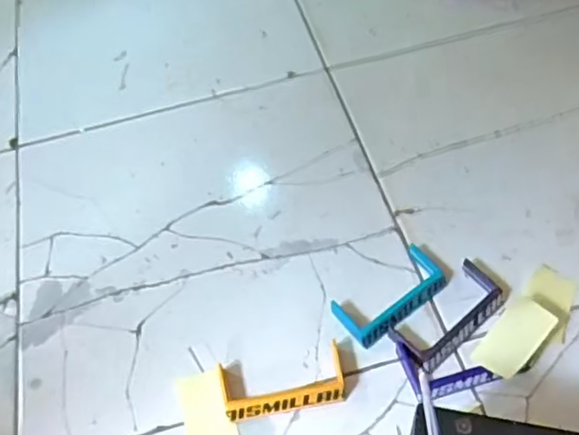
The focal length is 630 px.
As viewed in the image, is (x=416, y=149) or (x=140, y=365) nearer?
(x=140, y=365)

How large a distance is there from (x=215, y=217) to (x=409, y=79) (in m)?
0.299

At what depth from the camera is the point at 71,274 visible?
0.656m

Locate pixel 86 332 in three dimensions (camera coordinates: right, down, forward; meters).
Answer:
(-0.198, 0.112, 0.616)

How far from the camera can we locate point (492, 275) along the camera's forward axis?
602 millimetres

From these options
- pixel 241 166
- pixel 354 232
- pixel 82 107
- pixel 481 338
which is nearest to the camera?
pixel 481 338

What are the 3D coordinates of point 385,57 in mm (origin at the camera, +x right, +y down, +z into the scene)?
(121, -202, 792)

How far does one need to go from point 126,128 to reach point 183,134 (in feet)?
0.241

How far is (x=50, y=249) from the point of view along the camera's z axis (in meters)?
0.678

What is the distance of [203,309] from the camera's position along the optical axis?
0.616 m

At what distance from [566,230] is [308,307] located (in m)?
0.269

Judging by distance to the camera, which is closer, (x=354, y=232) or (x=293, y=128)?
(x=354, y=232)

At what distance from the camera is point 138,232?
677mm

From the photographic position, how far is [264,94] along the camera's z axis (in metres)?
0.778

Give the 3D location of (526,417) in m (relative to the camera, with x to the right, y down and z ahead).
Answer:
(0.200, 0.168, 0.528)

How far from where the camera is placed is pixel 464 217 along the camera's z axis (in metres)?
0.647

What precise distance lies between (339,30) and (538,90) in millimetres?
262

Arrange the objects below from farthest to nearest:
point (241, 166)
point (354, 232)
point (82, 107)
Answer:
point (82, 107), point (241, 166), point (354, 232)

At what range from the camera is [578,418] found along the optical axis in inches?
20.72

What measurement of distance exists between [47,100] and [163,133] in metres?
0.176

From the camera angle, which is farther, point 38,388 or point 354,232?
point 354,232

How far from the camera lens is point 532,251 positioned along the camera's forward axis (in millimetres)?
612

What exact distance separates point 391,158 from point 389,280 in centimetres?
15.4
